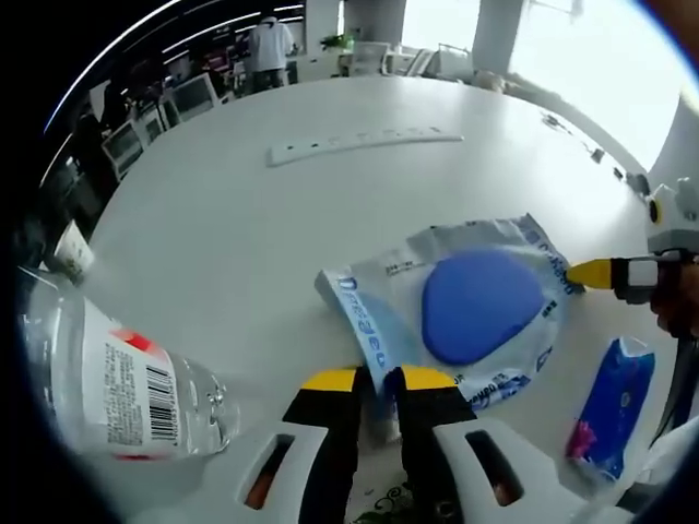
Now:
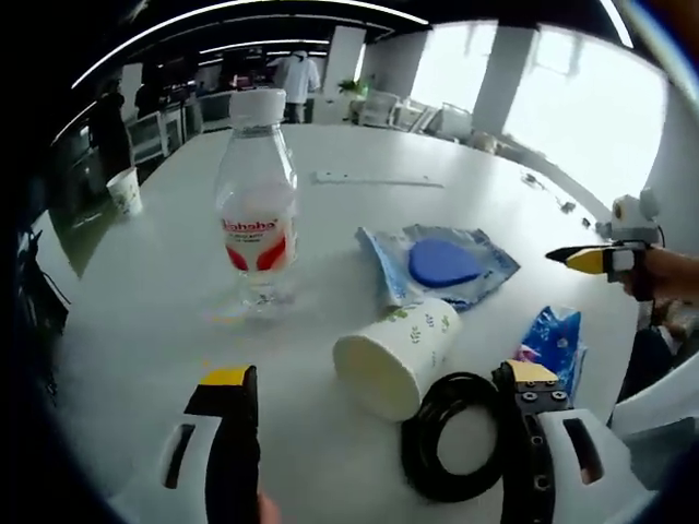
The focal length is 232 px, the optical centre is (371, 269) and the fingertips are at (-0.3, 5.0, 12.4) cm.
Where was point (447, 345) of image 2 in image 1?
out of view
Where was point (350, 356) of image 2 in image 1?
out of view
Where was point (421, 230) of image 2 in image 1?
[441, 237]
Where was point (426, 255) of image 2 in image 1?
[451, 293]
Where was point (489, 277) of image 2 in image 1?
[552, 315]
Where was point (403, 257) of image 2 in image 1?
[410, 305]
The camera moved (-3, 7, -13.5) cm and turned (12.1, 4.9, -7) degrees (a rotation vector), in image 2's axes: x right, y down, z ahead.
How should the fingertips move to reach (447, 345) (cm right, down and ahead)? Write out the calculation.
In image 1: out of view, so can't triangulate
Depth ~ 14.8 cm
Right of the camera ~ 5.2 cm
Down from the camera ~ 5.3 cm
From the fingertips = (right, down, depth) - fingertips = (5.2, 5.3, 14.8) - (-0.3, 5.0, 12.4) = (5.5, 0.3, 2.4) cm
Between the fingers? no
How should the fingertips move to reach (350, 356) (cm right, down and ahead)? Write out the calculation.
In image 1: out of view, so can't triangulate
Depth ~ 13.6 cm
Right of the camera ~ -1.4 cm
Down from the camera ~ 5.4 cm
From the fingertips = (right, down, depth) - fingertips = (-1.4, 5.4, 13.6) - (-0.3, 5.0, 12.4) = (-1.1, 0.4, 1.2) cm
Between the fingers? maybe
